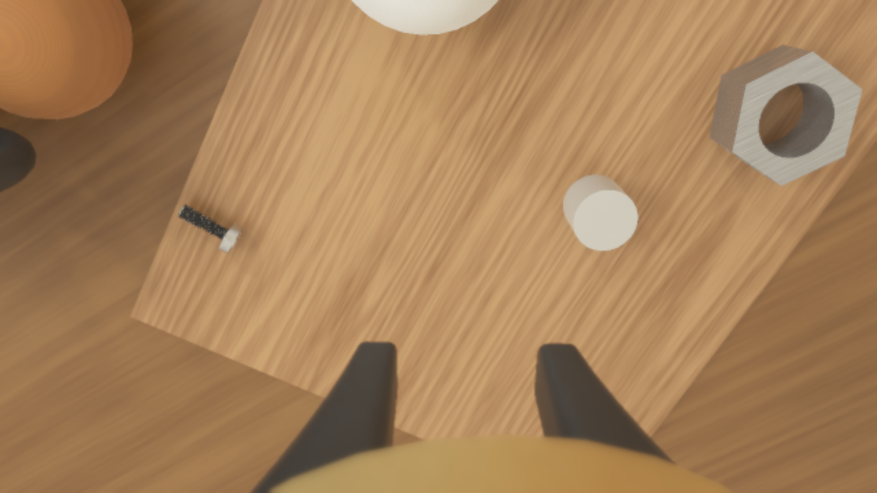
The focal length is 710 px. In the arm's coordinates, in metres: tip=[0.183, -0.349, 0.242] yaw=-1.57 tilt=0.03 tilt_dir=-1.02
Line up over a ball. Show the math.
Ball: at (62, 55)
Going straight down, the gripper lands at: (439, 158)
Gap right in the image ≈ -0.107 m
Gap up in the image ≈ 0.040 m
Image right, in the arm's axes = (cos(yaw), sin(yaw)) = (cos(-1.57), sin(-1.57)) = (0.001, -1.000)
Image up, in the arm's axes = (-sin(yaw), cos(yaw)) = (1.000, 0.001)
Move = gap right × image right + gap up × image up = -0.107 × (0.001, -1.000) + 0.040 × (1.000, 0.001) = (0.040, 0.107) m
New position = tip + move = (0.183, -0.349) + (0.040, 0.107) = (0.223, -0.242) m
Length of the move = √(0.040² + 0.107²) = 0.114 m
Already lined up (within 0.02 m)? 0.114 ≥ 0.02, so no
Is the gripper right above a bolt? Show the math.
Bolt: at (213, 228)
Going straight down, the gripper lands at: (439, 158)
Gap right in the image ≈ -0.081 m
Gap up in the image ≈ -0.024 m
Image right, in the arm's axes = (cos(yaw), sin(yaw)) = (cos(-1.57), sin(-1.57)) = (0.001, -1.000)
Image up, in the arm's axes = (-sin(yaw), cos(yaw)) = (1.000, 0.001)
Move = gap right × image right + gap up × image up = -0.081 × (0.001, -1.000) + (-0.024) × (1.000, 0.001) = (-0.024, 0.081) m
New position = tip + move = (0.183, -0.349) + (-0.024, 0.081) = (0.159, -0.268) m
Length of the move = √((-0.024)² + 0.081²) = 0.084 m
Lined up (within 0.02 m)? 0.084 ≥ 0.02, so no
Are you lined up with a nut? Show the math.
Nut: at (814, 122)
Going straight down, the gripper lands at: (439, 158)
Gap right in the image ≈ 0.128 m
Gap up in the image ≈ 0.016 m
Image right, in the arm's axes = (cos(yaw), sin(yaw)) = (cos(-1.57), sin(-1.57)) = (0.001, -1.000)
Image up, in the arm's axes = (-sin(yaw), cos(yaw)) = (1.000, 0.001)
Move = gap right × image right + gap up × image up = 0.128 × (0.001, -1.000) + 0.016 × (1.000, 0.001) = (0.016, -0.128) m
New position = tip + move = (0.183, -0.349) + (0.016, -0.128) = (0.199, -0.477) m
Length of the move = √(0.016² + (-0.128)²) = 0.129 m
Lined up (within 0.02 m)? 0.129 ≥ 0.02, so no
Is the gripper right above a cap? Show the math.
Cap: at (599, 212)
Going straight down, the gripper lands at: (439, 158)
Gap right in the image ≈ 0.055 m
Gap up in the image ≈ -0.014 m
Image right, in the arm's axes = (cos(yaw), sin(yaw)) = (cos(-1.57), sin(-1.57)) = (0.001, -1.000)
Image up, in the arm's axes = (-sin(yaw), cos(yaw)) = (1.000, 0.001)
Move = gap right × image right + gap up × image up = 0.055 × (0.001, -1.000) + (-0.014) × (1.000, 0.001) = (-0.014, -0.055) m
New position = tip + move = (0.183, -0.349) + (-0.014, -0.055) = (0.169, -0.404) m
Length of the move = √((-0.014)² + (-0.055)²) = 0.057 m
Lined up (within 0.02 m)? 0.057 ≥ 0.02, so no
